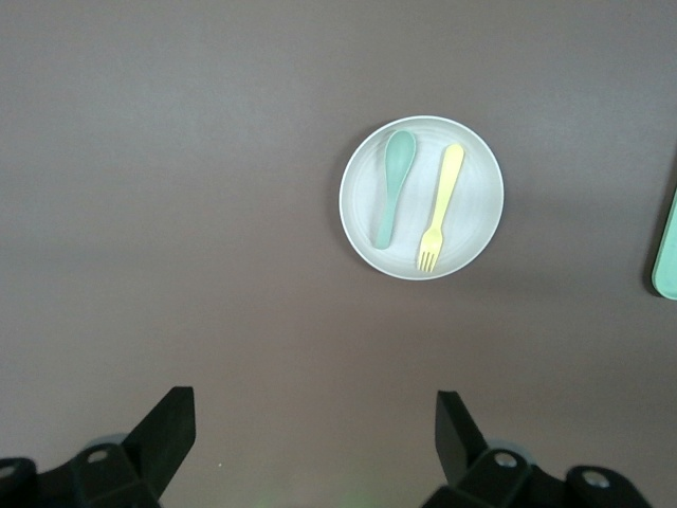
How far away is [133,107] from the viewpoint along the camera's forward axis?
49.9 centimetres

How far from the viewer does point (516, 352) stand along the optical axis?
1.871 ft

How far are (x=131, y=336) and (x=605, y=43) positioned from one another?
2.325 ft

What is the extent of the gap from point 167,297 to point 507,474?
538mm

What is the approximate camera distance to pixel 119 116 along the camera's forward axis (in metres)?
0.502

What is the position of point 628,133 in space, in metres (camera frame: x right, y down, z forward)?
(0.351, -0.152, 0.496)

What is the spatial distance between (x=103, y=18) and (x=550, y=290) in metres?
0.650

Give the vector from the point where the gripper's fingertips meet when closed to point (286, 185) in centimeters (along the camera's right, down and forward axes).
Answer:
(-6.0, -15.5, 35.6)

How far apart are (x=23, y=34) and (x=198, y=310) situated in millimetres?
388

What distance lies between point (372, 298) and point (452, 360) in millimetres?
145

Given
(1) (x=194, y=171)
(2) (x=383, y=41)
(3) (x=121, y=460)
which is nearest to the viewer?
(3) (x=121, y=460)

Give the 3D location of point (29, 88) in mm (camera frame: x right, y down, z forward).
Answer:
(-380, -207, 495)

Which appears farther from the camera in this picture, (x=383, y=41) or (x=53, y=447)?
(x=53, y=447)

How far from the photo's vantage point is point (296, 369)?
1.912 ft

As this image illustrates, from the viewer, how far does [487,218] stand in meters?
0.511

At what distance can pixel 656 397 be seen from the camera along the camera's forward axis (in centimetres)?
58.2

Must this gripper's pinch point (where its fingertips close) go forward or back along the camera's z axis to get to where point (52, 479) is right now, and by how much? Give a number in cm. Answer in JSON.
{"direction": "back", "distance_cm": 6.0}

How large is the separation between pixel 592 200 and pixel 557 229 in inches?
2.14

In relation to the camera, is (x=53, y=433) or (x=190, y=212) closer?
(x=190, y=212)

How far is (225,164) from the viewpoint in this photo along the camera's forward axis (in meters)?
0.514

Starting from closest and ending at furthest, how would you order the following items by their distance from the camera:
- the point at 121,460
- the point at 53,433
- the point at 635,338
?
the point at 121,460, the point at 635,338, the point at 53,433

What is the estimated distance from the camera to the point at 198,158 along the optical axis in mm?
513

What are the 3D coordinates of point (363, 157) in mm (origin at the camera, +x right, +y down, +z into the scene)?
(26, -125, 504)

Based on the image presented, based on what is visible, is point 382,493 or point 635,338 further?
point 382,493

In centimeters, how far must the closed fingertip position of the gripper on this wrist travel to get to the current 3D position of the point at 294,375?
43.7

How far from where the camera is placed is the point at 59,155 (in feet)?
1.687

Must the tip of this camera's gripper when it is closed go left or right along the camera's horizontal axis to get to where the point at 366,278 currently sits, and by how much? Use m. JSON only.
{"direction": "right", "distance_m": 0.043}
